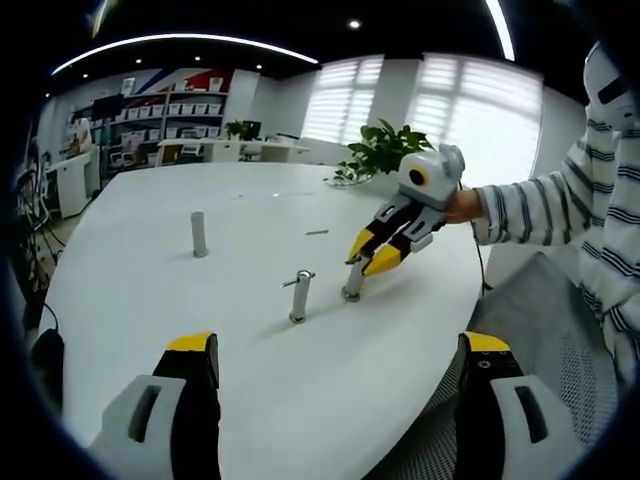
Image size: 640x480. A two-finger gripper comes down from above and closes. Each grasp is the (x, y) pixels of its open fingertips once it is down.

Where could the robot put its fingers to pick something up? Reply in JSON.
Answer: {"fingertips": [[260, 293], [331, 301]]}

